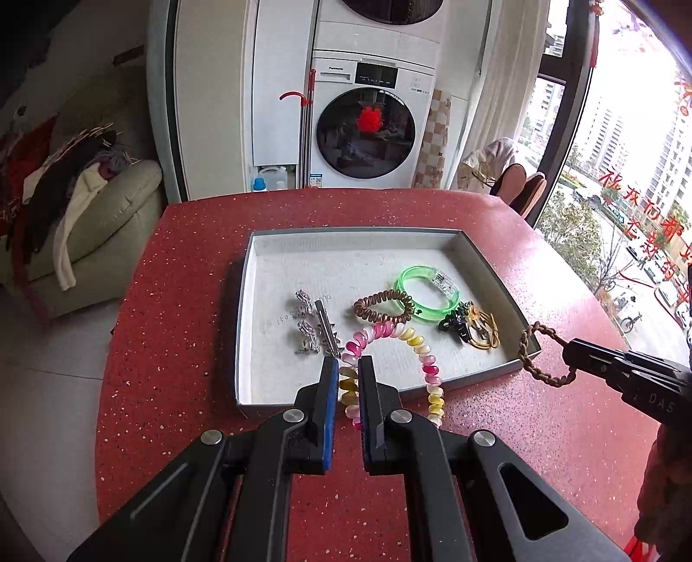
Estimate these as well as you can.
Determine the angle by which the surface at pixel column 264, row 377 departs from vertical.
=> 89°
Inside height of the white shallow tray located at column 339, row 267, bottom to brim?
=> 29 millimetres
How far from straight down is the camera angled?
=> 46°
